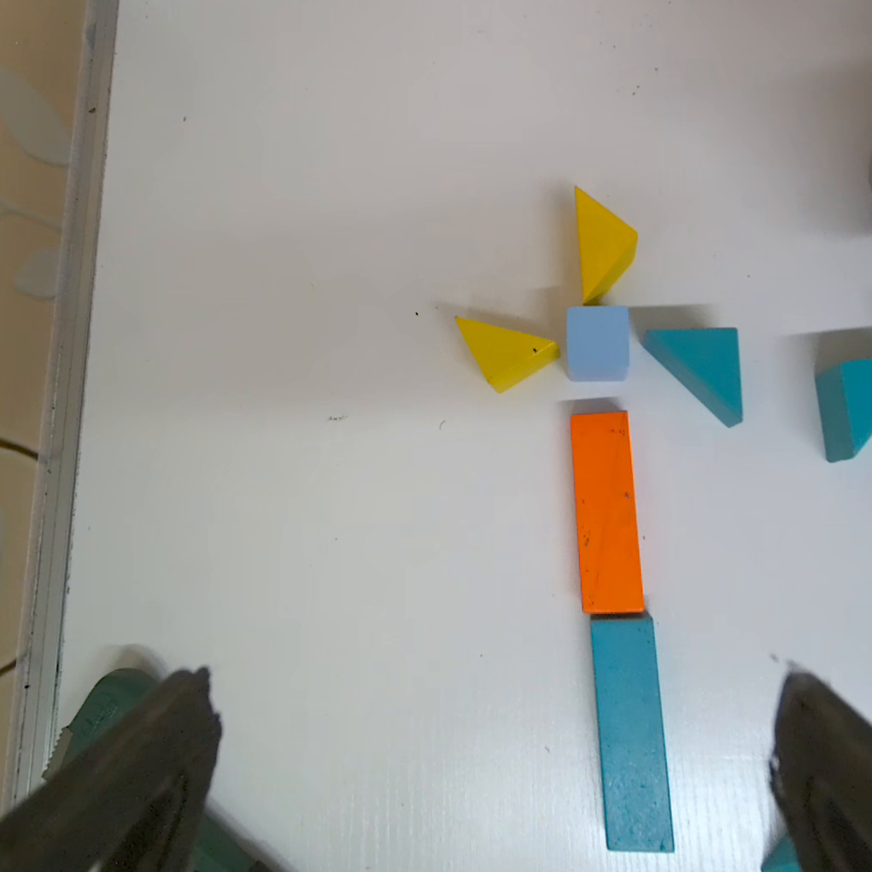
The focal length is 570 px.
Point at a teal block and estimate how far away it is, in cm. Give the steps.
Position in the image: (623, 638)
Edge pixels: (599, 737), (662, 732)
Apparent span = √((662 − 599)² + (737 − 732)²) = 63 px
Real span ≈ 2.8 cm
Depth = focal length × real span / apparent span = 570 × 2.8 / 63 = 25.3 cm
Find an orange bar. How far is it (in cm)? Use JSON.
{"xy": [605, 499], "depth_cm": 27.8}
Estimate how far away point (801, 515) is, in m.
0.274
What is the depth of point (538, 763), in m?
0.274
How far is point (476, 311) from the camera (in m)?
0.320
